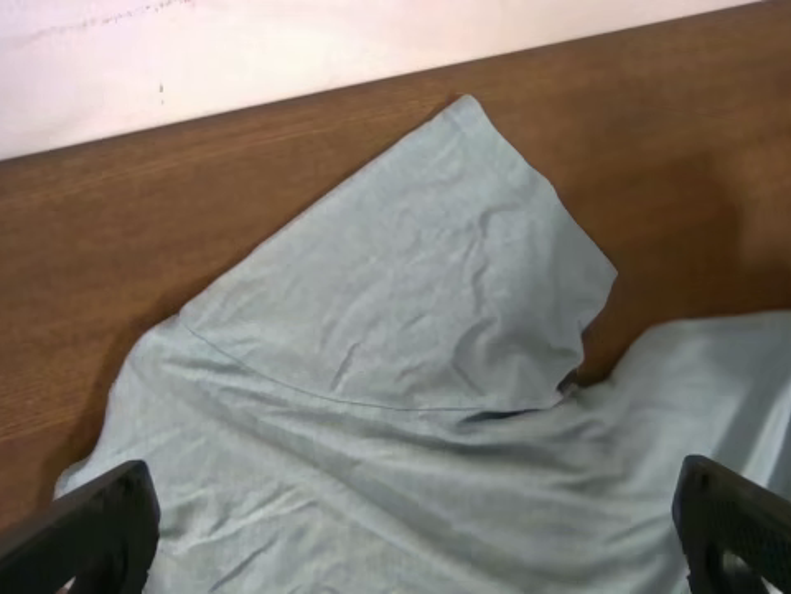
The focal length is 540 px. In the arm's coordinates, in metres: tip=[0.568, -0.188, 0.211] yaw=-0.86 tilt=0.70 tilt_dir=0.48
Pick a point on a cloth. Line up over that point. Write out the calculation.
Cloth: at (346, 419)
Spot straight below the gripper: (345, 441)
Gap right in the picture ≈ 0.000 m
Gap up in the picture ≈ 0.012 m
Picture right, in the arm's axes = (cos(yaw), sin(yaw)) = (cos(-0.86), sin(-0.86)) = (0.652, -0.758)
Picture up, in the arm's axes = (-sin(yaw), cos(yaw)) = (0.758, 0.652)
Move = gap right × picture right + gap up × picture up = 0.000 × (0.652, -0.758) + 0.012 × (0.758, 0.652) = (0.009, 0.008) m
Goal = tip + move = (0.568, -0.188) + (0.009, 0.008) = (0.577, -0.180) m
Length of the move = √(0.009² + 0.008²) = 0.012 m
Lined up to begin with (within 0.02 m)? 0.012 < 0.02, so yes
